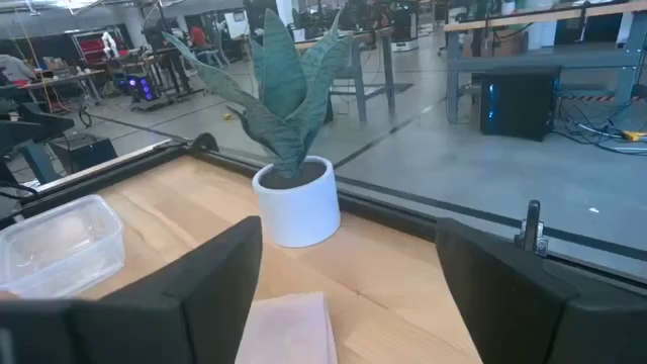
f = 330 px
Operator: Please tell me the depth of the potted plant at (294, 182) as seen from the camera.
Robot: 36.9 centimeters
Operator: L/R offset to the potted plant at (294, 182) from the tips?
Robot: left 4.3 centimeters
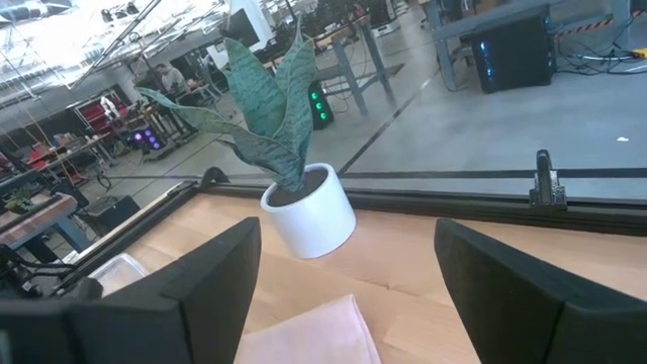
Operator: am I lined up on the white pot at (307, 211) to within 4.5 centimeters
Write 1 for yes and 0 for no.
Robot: 0
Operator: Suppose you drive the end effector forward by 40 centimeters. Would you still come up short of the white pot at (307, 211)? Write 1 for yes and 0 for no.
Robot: 0
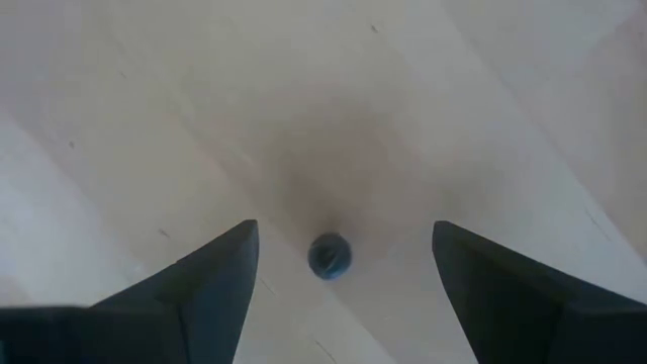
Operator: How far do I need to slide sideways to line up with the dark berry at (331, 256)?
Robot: left 0.8 centimeters
